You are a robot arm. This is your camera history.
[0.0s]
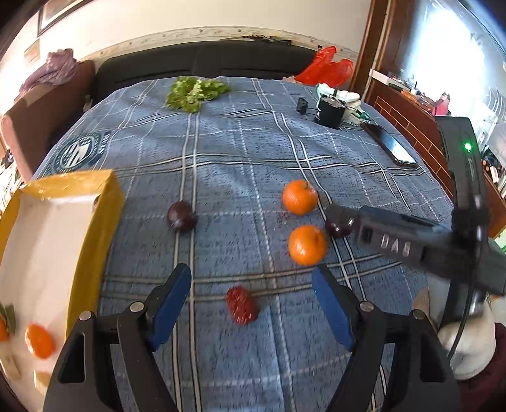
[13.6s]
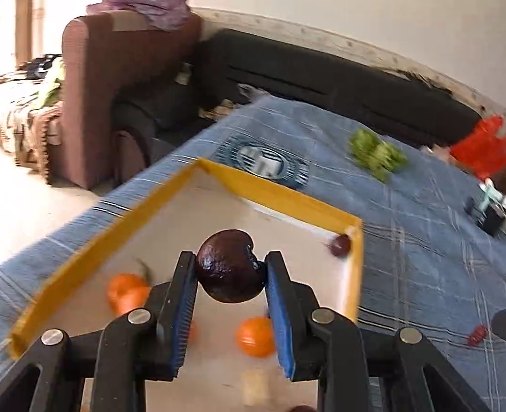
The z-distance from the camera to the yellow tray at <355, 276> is 27.0 centimetres.
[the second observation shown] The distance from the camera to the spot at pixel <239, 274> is 11.0 centimetres.
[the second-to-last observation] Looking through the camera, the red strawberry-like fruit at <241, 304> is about 12.7 centimetres away.
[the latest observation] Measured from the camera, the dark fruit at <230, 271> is 10.9 centimetres away.
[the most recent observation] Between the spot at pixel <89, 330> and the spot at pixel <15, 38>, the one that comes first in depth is the spot at pixel <89, 330>.
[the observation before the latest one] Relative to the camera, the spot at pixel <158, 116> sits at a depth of 31.5 centimetres.
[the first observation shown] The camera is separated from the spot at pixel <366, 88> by 112.1 centimetres.
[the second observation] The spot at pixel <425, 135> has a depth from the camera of 140.0 centimetres.
